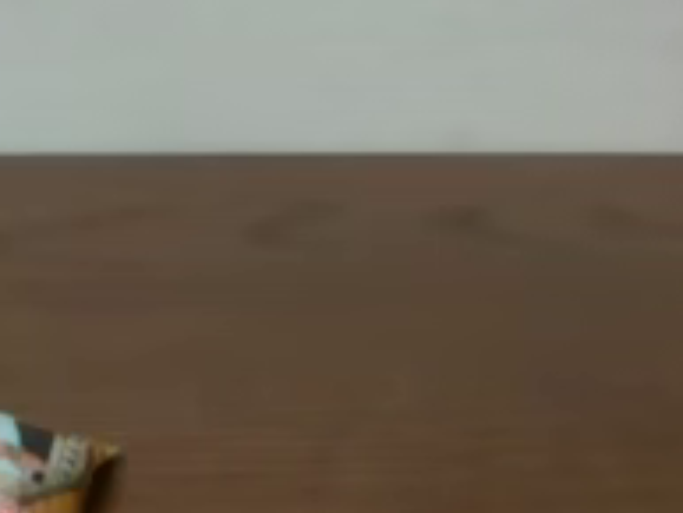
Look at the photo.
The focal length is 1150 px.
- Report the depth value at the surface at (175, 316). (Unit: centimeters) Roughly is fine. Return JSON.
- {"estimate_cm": 46}
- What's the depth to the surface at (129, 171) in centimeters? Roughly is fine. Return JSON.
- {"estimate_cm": 58}
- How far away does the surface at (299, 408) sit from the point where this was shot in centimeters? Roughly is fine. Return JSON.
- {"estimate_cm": 41}
